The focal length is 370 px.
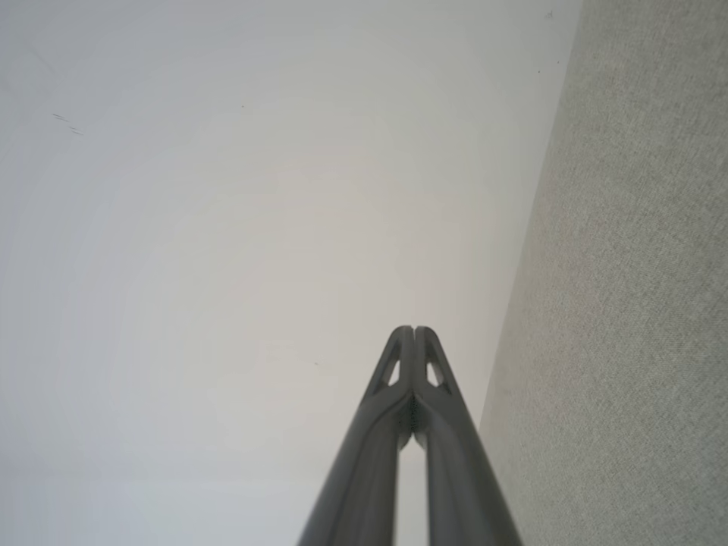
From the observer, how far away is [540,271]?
307mm

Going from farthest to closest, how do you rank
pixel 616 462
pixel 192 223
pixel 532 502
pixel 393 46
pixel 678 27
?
pixel 192 223
pixel 393 46
pixel 532 502
pixel 616 462
pixel 678 27

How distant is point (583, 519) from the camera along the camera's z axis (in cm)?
22.4

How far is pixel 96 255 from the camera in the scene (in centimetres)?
67.2

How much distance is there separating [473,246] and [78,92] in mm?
610

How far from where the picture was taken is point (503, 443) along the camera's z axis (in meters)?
0.410

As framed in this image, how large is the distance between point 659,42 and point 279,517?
3.439 feet

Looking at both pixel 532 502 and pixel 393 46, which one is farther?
pixel 393 46

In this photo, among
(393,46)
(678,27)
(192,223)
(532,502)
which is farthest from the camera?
(192,223)

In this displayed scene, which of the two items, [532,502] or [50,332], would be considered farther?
[50,332]

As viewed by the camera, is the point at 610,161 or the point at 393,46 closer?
the point at 610,161

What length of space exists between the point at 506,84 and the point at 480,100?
40mm

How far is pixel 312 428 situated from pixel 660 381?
2.447 feet

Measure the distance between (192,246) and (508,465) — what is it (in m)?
0.571

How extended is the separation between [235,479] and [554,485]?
31.95 inches

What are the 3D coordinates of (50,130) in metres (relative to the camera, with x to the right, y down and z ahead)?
(-0.454, -0.207, 0.581)

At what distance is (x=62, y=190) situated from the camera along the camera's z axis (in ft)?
2.050

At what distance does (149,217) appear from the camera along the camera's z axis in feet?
2.088

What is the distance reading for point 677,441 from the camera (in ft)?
0.476

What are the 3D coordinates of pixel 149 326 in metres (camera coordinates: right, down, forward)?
(-0.386, 0.097, 0.725)

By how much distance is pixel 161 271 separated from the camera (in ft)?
2.223

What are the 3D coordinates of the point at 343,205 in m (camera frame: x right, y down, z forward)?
(-0.030, -0.107, 0.597)

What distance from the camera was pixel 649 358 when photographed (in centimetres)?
16.4
